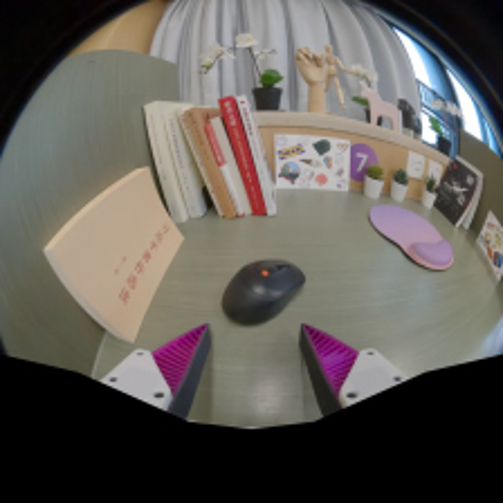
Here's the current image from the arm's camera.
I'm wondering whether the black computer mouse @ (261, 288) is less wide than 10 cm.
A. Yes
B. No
A.
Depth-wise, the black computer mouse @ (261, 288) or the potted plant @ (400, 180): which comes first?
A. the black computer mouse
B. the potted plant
A.
